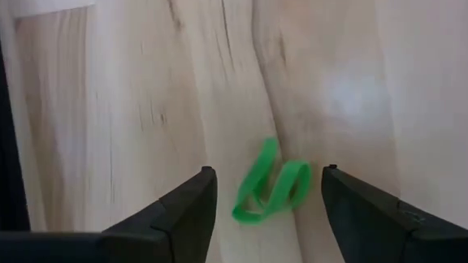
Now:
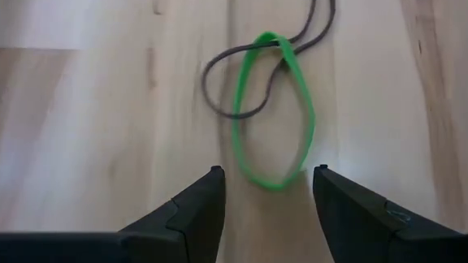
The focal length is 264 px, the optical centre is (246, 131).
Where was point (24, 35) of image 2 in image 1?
out of view
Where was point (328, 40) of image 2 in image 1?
out of view
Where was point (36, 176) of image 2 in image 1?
[94, 137]
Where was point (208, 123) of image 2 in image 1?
[245, 54]
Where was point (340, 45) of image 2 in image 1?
out of view
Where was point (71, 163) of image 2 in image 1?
[122, 119]
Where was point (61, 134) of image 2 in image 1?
[104, 93]
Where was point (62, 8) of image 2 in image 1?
out of view
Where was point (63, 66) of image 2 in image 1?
[85, 25]
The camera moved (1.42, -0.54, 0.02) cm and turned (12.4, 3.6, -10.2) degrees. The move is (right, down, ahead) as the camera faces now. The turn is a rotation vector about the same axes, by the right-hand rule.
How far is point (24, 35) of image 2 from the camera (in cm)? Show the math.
Same point in image 1: out of view, so can't triangulate
Depth by eye ≈ 14.0 cm
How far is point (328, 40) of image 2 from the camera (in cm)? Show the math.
Same point in image 1: out of view, so can't triangulate
Depth by eye ≈ 13.8 cm
